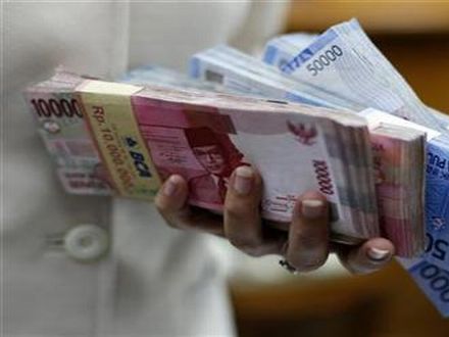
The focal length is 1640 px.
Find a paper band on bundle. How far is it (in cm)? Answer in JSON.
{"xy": [119, 138], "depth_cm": 68.3}
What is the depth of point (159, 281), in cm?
80.1
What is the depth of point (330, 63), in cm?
68.3
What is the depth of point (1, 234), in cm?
73.8
